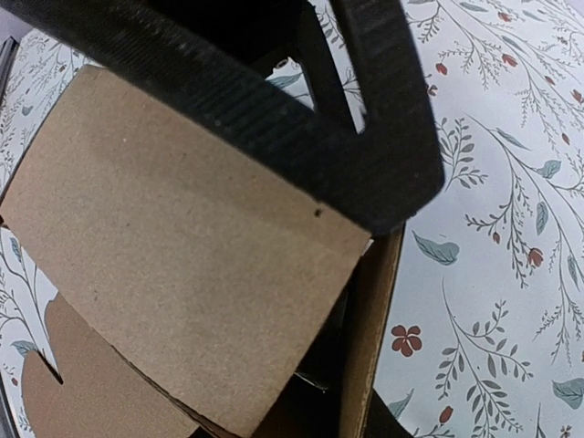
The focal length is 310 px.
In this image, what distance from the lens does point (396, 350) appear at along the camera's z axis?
0.14 meters

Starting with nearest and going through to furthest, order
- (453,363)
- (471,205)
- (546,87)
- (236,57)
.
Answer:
1. (236,57)
2. (453,363)
3. (471,205)
4. (546,87)

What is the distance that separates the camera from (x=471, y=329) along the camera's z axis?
0.14 meters

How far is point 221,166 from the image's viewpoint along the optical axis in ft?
0.21

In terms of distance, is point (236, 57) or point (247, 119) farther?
point (236, 57)

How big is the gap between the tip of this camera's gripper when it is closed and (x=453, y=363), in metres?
0.09

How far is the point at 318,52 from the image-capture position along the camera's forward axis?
0.317 ft

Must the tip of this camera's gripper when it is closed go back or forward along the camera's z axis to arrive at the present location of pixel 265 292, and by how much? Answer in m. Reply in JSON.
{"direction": "back", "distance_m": 0.035}

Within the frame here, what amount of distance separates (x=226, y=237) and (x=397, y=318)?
4.52 inches

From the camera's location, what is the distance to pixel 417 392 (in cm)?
13.0

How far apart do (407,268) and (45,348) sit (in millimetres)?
236

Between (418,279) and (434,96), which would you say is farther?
(434,96)

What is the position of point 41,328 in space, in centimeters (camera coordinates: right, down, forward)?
(-17.4, 7.7, 15.6)

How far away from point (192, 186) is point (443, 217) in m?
0.14

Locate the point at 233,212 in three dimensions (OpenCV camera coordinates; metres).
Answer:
(-0.012, -0.001, 0.061)

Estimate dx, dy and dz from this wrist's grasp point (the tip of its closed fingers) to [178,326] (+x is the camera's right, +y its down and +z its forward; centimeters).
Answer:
(-2.4, -3.1, -3.6)

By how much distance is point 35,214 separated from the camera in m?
0.07

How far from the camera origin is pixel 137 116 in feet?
0.22

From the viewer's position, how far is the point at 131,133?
6.6 cm

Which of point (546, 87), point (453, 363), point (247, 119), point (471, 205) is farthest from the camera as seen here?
point (546, 87)

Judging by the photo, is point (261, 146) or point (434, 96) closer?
point (261, 146)

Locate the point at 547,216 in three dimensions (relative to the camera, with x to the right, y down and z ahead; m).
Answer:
(0.159, 0.000, 0.150)

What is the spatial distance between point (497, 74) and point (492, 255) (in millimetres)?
146

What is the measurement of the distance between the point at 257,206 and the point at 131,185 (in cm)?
3.0

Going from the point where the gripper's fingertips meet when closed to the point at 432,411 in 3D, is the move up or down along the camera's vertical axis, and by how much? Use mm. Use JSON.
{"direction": "down", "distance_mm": 45}

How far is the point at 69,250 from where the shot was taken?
2.43 inches

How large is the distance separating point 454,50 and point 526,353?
0.22 m
